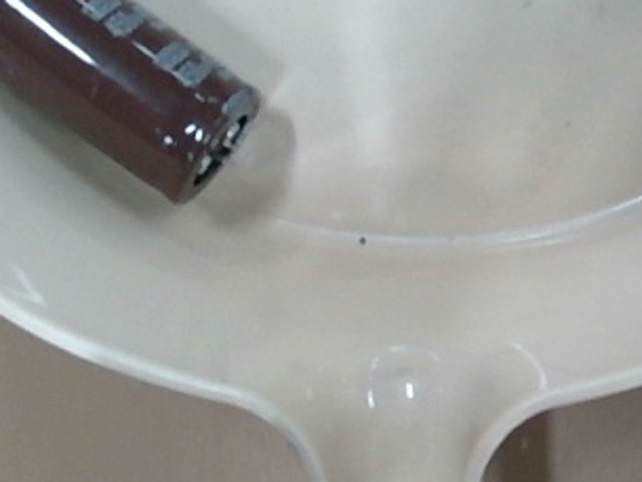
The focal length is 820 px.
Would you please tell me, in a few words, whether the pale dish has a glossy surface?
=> Yes, it looks glossy.
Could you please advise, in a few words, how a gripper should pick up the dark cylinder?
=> Grip gently across its curved sides.
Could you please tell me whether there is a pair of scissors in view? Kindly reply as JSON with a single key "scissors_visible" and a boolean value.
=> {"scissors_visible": false}
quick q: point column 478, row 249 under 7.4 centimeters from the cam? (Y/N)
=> N.
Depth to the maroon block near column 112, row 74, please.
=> 16.8 centimeters.
